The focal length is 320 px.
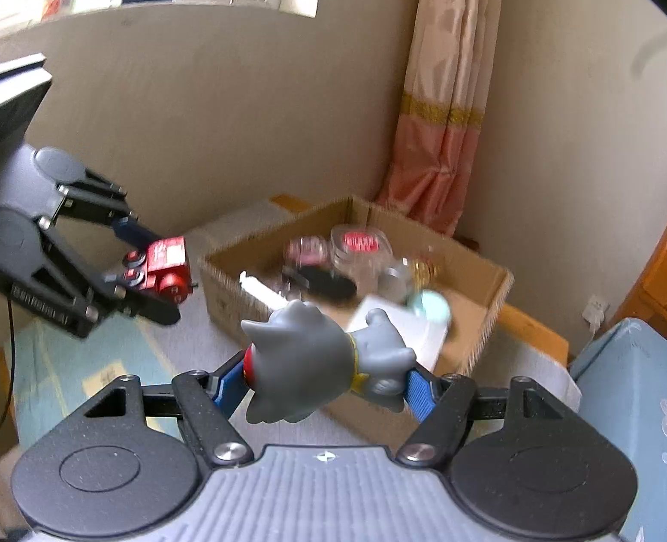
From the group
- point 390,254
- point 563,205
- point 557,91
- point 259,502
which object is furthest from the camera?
point 563,205

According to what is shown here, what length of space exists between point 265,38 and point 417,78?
0.44 meters

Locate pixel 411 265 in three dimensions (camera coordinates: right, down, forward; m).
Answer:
(0.088, -0.006, 0.358)

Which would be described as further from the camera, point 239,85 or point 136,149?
point 239,85

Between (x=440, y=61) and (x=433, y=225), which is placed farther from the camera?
(x=433, y=225)

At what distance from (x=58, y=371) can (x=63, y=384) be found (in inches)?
0.82

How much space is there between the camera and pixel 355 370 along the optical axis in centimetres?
11.7

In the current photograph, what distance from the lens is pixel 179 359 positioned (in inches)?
11.17

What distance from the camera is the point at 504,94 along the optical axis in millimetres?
838

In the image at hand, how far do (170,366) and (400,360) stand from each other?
252 millimetres

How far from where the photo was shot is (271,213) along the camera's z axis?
0.52m

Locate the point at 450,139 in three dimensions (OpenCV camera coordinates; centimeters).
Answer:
(30.8, -34.7, 75.3)

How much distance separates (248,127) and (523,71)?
903mm

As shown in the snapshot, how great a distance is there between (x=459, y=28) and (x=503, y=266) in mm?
847

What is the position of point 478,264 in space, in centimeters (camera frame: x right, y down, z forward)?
(18.0, -0.9, 37.0)

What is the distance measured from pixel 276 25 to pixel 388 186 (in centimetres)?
61.6

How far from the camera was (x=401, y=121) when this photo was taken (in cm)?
81.0

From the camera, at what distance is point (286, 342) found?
0.350 ft

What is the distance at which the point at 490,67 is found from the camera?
0.67 meters

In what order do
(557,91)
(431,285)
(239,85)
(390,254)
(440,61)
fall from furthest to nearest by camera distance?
(557,91) → (440,61) → (239,85) → (431,285) → (390,254)

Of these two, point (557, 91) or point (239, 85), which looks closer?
point (239, 85)

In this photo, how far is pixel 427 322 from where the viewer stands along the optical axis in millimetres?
278

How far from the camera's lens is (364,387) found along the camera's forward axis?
0.12m
